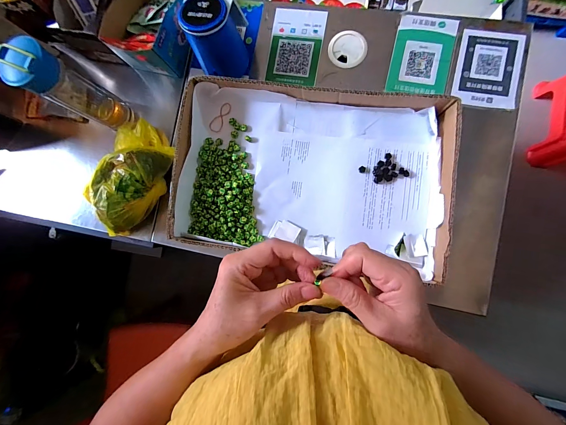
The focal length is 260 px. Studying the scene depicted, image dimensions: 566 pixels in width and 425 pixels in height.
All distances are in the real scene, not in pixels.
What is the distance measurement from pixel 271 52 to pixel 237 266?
44.4 centimetres

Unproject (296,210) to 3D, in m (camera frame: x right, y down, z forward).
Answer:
(0.024, -0.004, 0.460)

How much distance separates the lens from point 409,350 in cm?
20.4

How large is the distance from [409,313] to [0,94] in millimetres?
822

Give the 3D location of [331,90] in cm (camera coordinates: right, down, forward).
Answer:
(7.6, -19.3, 41.4)

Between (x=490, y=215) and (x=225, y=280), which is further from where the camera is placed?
(x=490, y=215)

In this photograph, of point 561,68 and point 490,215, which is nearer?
point 490,215

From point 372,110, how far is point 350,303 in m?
0.358

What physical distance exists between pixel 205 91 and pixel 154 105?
7.98 inches

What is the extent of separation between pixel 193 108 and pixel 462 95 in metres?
0.459

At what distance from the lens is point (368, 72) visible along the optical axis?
47.2 centimetres

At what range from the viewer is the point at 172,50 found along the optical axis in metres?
0.470

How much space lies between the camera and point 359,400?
17.0 cm

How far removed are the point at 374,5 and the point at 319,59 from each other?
0.924ft

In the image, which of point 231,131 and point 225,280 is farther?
point 231,131

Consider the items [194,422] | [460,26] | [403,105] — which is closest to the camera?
[194,422]

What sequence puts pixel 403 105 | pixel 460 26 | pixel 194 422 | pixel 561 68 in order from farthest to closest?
pixel 561 68 → pixel 460 26 → pixel 403 105 → pixel 194 422

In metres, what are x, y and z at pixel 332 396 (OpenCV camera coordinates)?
(0.033, 0.124, 0.176)

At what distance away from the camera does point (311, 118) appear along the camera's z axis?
0.469 m

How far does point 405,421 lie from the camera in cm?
16.1

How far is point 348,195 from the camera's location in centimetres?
45.0

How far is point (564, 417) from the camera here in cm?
101.6

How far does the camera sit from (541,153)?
3.867 feet
